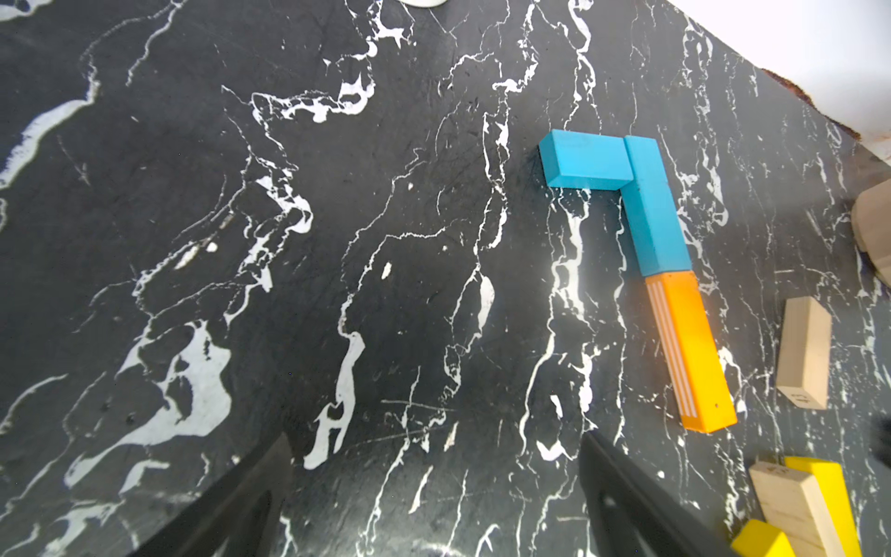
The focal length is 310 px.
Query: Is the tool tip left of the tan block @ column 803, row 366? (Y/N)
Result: Y
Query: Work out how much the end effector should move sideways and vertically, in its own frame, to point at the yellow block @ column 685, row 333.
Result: Right by 150 millimetres, then down by 29 millimetres
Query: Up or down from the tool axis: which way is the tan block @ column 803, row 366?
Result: Down
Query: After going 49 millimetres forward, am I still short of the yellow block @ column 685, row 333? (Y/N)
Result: Y
